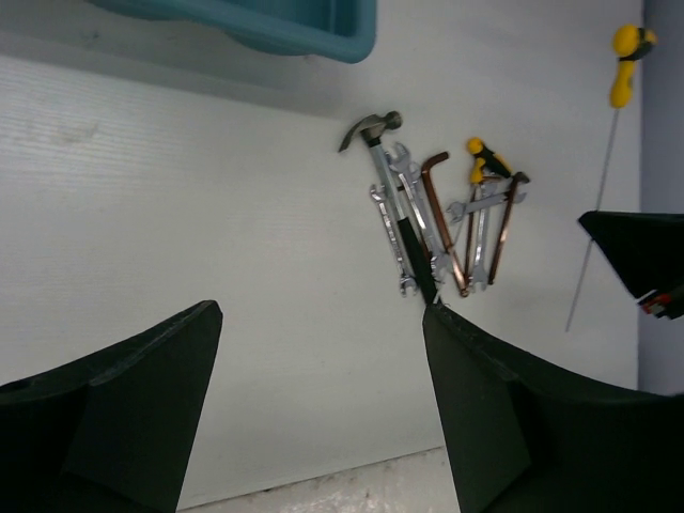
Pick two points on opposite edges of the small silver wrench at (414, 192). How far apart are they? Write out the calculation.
Physical size ≈ 16.2 cm
Edge pixels: (395, 145), (446, 271)
Size in pixels = sqrt((446 - 395)^2 + (271 - 145)^2) = 136 px
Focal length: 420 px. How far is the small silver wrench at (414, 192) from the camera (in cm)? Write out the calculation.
Distance = focal length * physical size / size in pixels = 420 * 16.2 / 136 = 50.0 cm
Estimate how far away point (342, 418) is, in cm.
44.7
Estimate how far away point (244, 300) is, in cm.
39.8
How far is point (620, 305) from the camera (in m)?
0.679
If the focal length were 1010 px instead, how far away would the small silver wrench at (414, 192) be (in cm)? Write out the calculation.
Distance = focal length * physical size / size in pixels = 1010 * 16.2 / 136 = 120.3 cm
